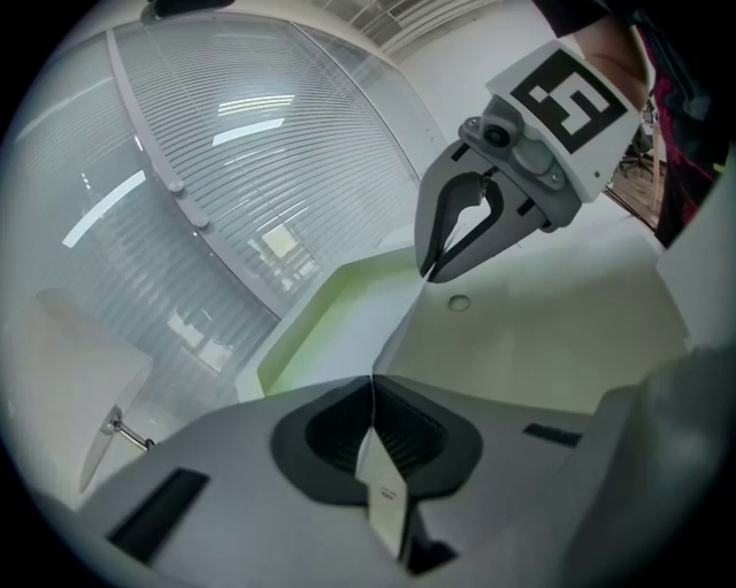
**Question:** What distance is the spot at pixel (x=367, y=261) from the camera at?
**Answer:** 27.6 cm

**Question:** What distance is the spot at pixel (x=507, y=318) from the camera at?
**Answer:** 14.0 cm

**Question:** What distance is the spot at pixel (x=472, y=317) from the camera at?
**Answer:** 16.4 cm

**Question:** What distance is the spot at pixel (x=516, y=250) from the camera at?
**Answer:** 18.6 cm

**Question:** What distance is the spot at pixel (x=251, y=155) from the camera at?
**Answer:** 30.1 cm

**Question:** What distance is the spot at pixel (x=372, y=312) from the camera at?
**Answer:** 24.1 cm

